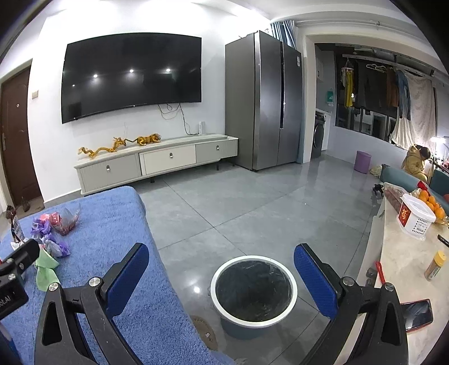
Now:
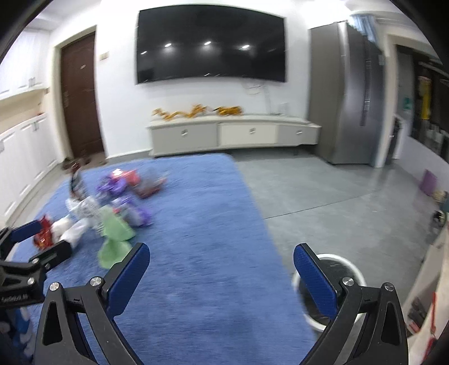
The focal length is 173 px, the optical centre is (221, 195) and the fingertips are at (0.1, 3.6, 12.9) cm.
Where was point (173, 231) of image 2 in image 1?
[84, 256]
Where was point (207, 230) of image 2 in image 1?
[105, 252]
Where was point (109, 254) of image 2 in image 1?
[43, 280]
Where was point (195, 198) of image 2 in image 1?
[100, 228]
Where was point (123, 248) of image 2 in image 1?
[52, 274]
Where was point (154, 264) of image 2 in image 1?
[71, 283]
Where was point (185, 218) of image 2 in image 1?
[92, 245]
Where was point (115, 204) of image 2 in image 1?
[42, 241]
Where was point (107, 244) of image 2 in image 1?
[41, 273]
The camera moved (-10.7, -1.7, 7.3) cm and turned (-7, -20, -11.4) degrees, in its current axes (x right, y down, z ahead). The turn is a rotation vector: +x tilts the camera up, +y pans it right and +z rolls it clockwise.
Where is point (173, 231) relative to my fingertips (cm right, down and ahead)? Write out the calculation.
In image 1: (84, 256)
Lens distortion: too large to triangulate
Depth by eye ≈ 25.2 cm
Right of the camera ≈ -7.3 cm
Down from the camera ≈ 5.4 cm
From the fingertips = (right, down, depth) − fingertips = (-7.3, 5.4, 25.2) − (0.1, 3.6, 12.9) = (-7.4, 1.8, 12.3) cm
Between the fingers? no
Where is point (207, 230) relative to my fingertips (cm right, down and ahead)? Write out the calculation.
In image 1: (105, 252)
Lens distortion: too large to triangulate
Depth by eye ≈ 25.7 cm
Right of the camera ≈ -2.2 cm
Down from the camera ≈ 5.3 cm
From the fingertips = (right, down, depth) − fingertips = (-2.2, 5.3, 25.7) − (0.1, 3.6, 12.9) = (-2.3, 1.7, 12.8) cm
Between the fingers? no
